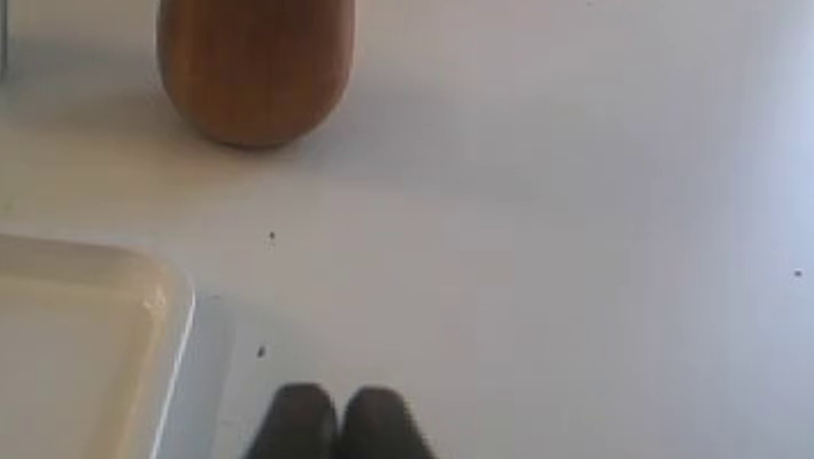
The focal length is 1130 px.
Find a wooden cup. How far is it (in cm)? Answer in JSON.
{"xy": [255, 19], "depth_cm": 39.5}
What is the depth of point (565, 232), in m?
0.415
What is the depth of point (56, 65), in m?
0.485
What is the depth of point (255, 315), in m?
0.364
